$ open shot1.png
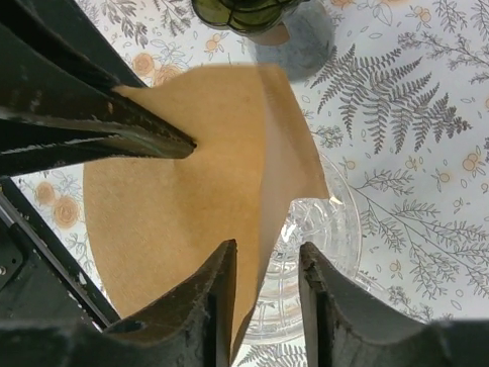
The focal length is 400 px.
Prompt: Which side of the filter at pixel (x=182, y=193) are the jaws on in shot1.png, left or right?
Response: Right.

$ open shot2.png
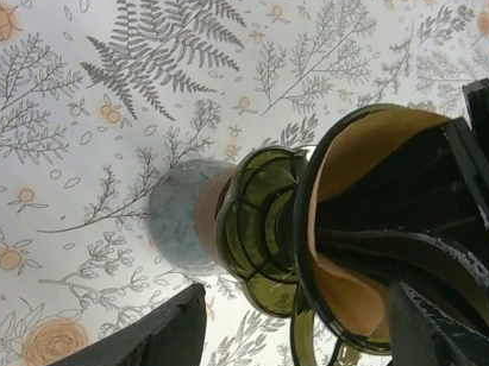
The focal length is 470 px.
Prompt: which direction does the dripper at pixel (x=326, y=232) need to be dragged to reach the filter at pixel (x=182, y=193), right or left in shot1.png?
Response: Left.

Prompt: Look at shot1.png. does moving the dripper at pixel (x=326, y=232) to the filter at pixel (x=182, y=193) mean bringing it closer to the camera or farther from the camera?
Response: Closer.

